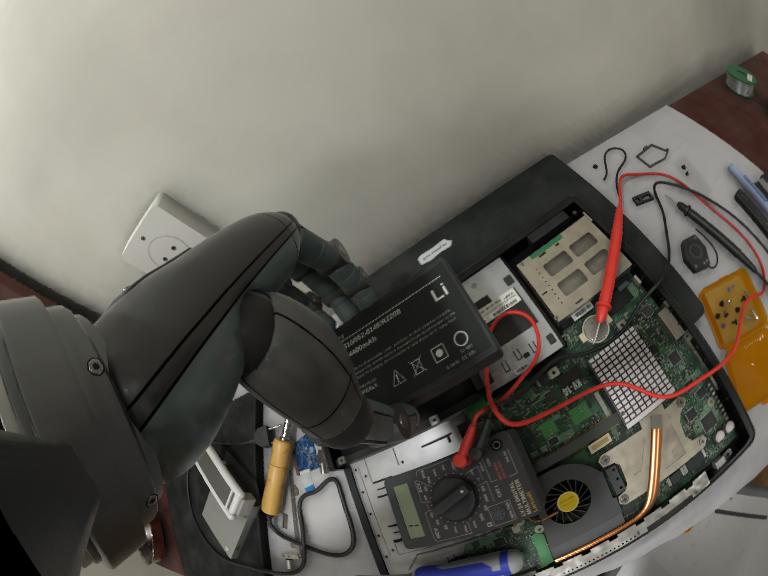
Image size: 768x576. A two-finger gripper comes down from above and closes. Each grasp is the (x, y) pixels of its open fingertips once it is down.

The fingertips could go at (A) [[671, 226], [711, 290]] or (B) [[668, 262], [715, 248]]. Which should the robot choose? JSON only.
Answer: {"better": "A", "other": "blocked"}

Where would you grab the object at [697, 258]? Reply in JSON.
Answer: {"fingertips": [[683, 229], [706, 283]]}

